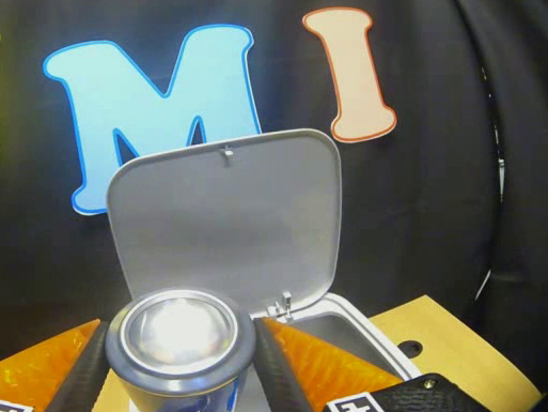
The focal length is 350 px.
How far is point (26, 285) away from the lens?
1.432 ft

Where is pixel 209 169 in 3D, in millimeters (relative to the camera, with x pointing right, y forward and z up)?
(-39, 206, 25)

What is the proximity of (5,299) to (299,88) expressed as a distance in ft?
2.132

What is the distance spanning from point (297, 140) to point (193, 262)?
0.389 ft

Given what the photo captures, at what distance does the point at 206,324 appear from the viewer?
126mm

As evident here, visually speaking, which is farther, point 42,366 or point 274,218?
point 274,218

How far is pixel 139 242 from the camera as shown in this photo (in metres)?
0.209

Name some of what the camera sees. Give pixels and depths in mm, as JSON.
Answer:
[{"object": "pop can", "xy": [182, 367], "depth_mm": 110}]

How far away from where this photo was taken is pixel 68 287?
0.466m

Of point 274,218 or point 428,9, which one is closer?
point 274,218

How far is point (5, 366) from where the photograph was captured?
7.7cm

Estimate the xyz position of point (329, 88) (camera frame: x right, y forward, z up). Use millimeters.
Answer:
(106, 558, 225)

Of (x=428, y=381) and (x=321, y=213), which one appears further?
(x=321, y=213)

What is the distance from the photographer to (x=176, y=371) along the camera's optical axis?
0.354ft

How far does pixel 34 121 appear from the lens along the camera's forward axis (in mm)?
397

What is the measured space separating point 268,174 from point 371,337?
0.560 ft

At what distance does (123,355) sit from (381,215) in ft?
2.016

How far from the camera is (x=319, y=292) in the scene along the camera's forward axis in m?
0.287
